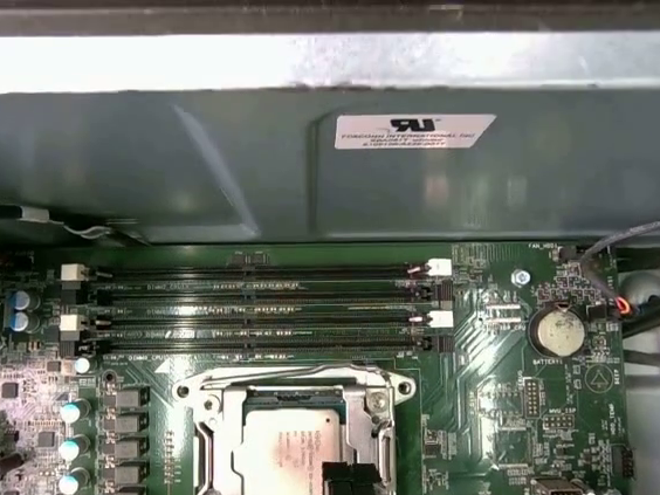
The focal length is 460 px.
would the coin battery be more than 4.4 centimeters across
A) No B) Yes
A) No
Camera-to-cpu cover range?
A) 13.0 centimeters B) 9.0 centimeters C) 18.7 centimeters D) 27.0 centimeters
C) 18.7 centimeters
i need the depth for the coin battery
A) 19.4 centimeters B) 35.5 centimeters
A) 19.4 centimeters
